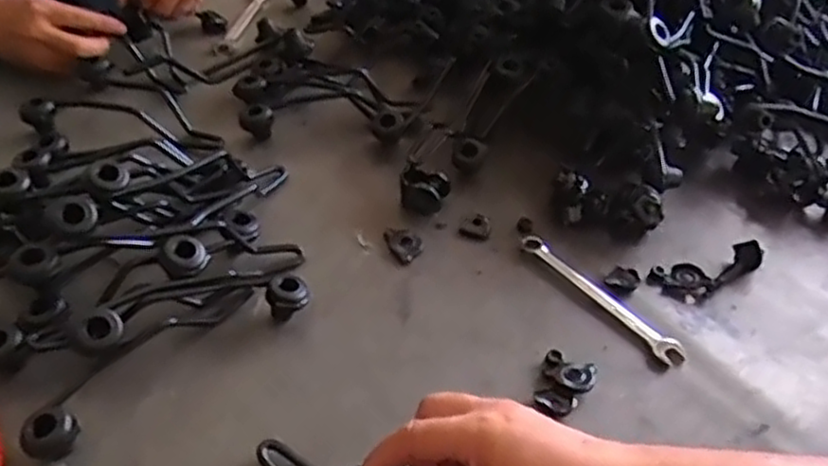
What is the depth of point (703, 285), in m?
0.63
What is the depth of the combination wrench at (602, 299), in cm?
62.3
